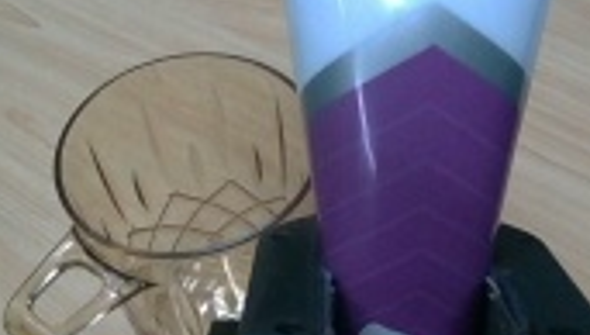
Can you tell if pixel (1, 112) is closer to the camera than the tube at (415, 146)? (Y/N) N.
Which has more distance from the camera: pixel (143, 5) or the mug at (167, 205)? pixel (143, 5)
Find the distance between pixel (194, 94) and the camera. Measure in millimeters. Looks like 252 mm.
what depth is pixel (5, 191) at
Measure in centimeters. Looks like 34.6 cm.
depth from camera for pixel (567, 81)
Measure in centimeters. Estimated at 36.7 cm.
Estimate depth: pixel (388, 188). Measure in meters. Estimated at 0.081 m.
